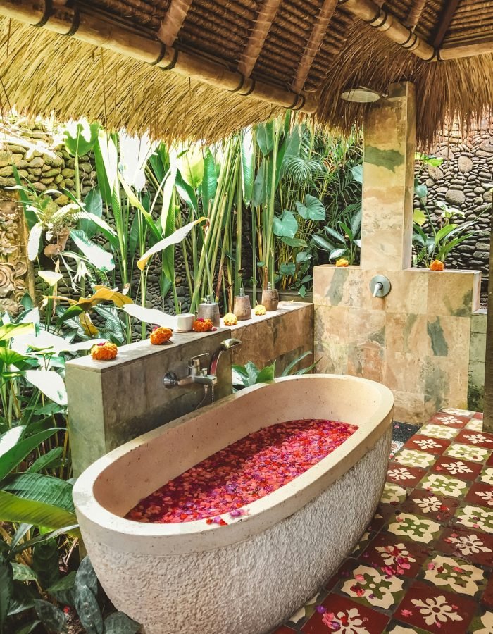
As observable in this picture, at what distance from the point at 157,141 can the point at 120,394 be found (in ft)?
6.12

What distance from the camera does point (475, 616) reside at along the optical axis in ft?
6.61

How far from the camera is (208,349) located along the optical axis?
2.95 m

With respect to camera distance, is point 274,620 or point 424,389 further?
point 424,389

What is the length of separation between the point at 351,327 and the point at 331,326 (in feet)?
0.65

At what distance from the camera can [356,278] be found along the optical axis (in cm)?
444

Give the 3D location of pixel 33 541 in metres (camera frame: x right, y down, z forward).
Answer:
(-0.84, 0.88, 2.17)

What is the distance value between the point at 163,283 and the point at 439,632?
2949 mm

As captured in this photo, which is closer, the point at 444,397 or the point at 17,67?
the point at 17,67

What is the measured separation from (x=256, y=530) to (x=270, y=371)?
150 centimetres

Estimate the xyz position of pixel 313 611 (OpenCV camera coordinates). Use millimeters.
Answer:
(250, 1103, 2070)

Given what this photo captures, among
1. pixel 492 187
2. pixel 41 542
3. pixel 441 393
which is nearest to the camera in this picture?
pixel 41 542

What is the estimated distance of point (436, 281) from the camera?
4070 millimetres

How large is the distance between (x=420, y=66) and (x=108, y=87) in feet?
7.71

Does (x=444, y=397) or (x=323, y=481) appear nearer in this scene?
(x=323, y=481)

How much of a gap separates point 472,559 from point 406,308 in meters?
2.18

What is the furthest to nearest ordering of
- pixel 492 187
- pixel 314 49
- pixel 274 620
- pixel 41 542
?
1. pixel 492 187
2. pixel 314 49
3. pixel 41 542
4. pixel 274 620

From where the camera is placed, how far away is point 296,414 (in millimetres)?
3297

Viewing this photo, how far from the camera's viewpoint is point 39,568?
2.26m

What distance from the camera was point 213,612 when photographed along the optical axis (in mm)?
1789

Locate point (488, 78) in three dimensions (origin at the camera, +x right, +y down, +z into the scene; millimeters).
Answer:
(1672, -1648, 3814)

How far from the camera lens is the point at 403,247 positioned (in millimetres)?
4199

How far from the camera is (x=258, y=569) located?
1.84 m
